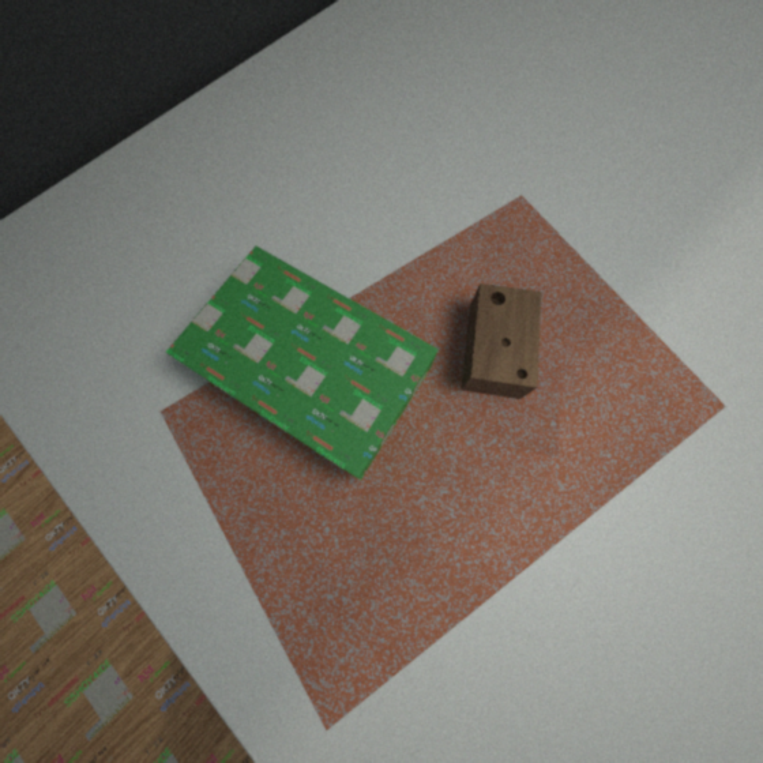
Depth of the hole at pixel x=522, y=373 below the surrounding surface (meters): 0.009
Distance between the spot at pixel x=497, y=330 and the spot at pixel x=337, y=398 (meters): 0.156
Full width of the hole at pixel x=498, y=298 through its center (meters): 0.014
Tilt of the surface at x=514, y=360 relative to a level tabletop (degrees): 0
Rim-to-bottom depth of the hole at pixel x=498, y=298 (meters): 0.013
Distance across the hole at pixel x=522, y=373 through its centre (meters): 0.010
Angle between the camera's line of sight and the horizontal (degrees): 73
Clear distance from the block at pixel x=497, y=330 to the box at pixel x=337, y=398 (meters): 0.032
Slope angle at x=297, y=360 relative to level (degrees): 0
